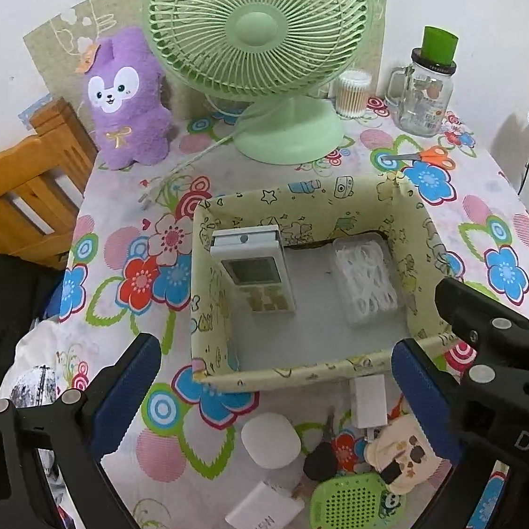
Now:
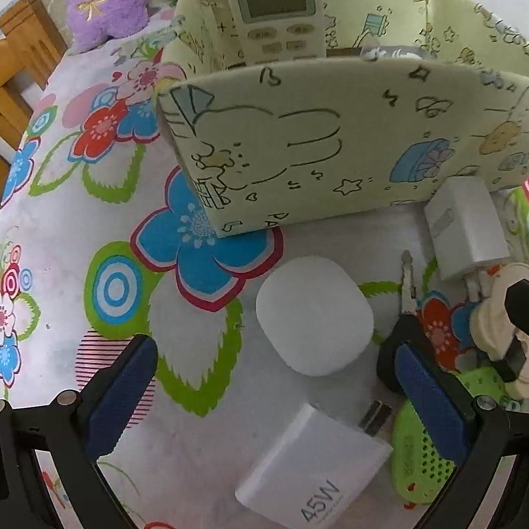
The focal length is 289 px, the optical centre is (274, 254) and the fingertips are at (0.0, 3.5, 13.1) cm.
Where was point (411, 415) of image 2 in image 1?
[320, 492]
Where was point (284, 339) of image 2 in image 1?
[254, 451]
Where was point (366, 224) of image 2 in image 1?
[312, 389]
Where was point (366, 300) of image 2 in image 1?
[298, 436]
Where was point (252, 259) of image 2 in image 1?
[242, 406]
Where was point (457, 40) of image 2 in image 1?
[406, 244]
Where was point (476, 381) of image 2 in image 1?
[363, 480]
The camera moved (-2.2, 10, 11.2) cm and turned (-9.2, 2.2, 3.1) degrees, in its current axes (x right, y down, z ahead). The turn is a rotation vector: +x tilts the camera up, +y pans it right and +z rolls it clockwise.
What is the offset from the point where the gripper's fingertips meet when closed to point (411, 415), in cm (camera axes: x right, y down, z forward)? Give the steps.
Match in image 1: (320, 492)
Lens distortion: large, but it mostly cancels out here
With the camera's turn undone = (320, 492) rotated by (9.2, -2.2, -3.1) degrees = (315, 420)
Shift in x = 315 - 411 = -96 px
Pixels from centre = 315 - 274 = 41 px
Depth = (focal length * move right - pixels from centre * move ahead) / shift = (289 * (-2.2) - 41 * 11.2) / (-96) = (-635.8 - 459.2) / (-96) = -1095 / (-96) = 11.4 cm
Right of the camera ~ 6.7 cm
Down from the camera ~ 7.8 cm
From the fingertips = (right, down, depth) - fingertips = (6.7, 7.8, 11.4) - (0.0, 3.5, 13.1) = (6.7, 4.3, -1.7) cm
Would closing now pinch that exact spot? no
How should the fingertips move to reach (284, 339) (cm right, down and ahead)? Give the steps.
Match in image 1: (254, 451)
Lens distortion: too large to triangulate
Depth by eye ~ 12.2 cm
Right of the camera = (x - centre x) * depth / focal length = (284 - 274) * 12.2 / 289 = 0.4 cm
Down from the camera = (y - centre y) * depth / focal length = (339 - 254) * 12.2 / 289 = 3.6 cm
From the fingertips = (right, down, depth) - fingertips = (0.4, 3.6, 12.2) - (0.0, 3.5, 13.1) = (0.4, 0.1, -0.9) cm
Would closing now pinch that exact spot? yes
